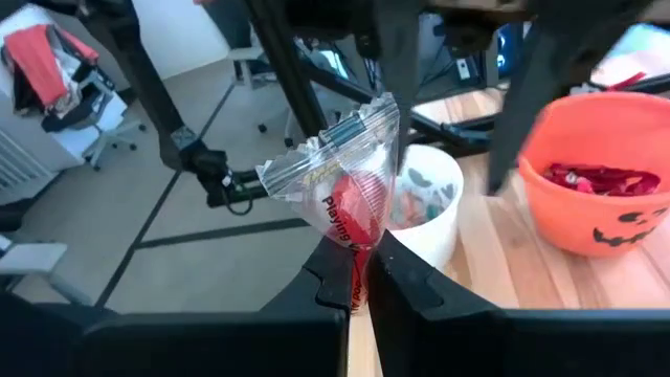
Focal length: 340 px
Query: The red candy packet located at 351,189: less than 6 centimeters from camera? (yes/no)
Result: no
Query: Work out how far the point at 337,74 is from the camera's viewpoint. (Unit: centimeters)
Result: Roughly 49.7 centimeters.
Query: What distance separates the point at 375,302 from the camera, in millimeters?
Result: It's 87 millimeters away.
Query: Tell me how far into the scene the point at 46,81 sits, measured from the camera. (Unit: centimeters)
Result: I'd say 338.2 centimeters.
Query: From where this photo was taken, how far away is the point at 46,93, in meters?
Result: That's 3.433 meters.
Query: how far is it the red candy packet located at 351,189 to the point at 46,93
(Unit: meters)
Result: The distance is about 4.533 meters.
